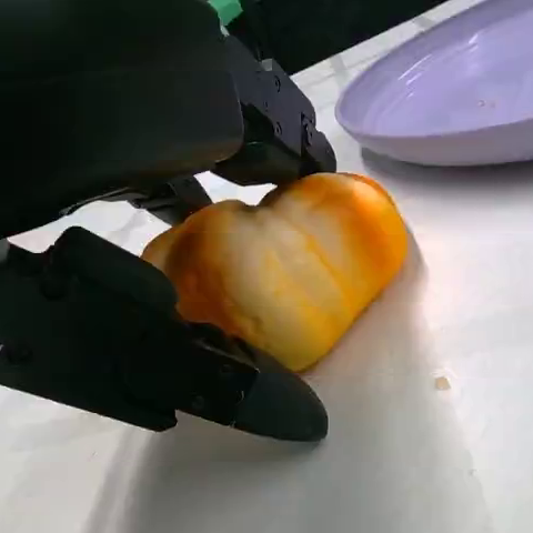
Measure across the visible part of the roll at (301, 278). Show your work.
Physical span ≈ 4.7 cm
Opposite edges: (252, 206), (341, 337)
Apparent span = √((341 − 252)² + (337 − 206)²) = 158 px
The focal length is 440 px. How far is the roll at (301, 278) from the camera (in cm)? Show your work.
Depth = focal length × physical span ÷ apparent span = 440 × 4.7 ÷ 158 = 13.1 cm
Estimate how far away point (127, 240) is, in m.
0.306
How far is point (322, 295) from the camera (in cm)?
12.5
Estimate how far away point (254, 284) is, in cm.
11.9
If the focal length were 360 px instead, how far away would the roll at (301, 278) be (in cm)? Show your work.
Depth = focal length × physical span ÷ apparent span = 360 × 4.7 ÷ 158 = 10.7 cm
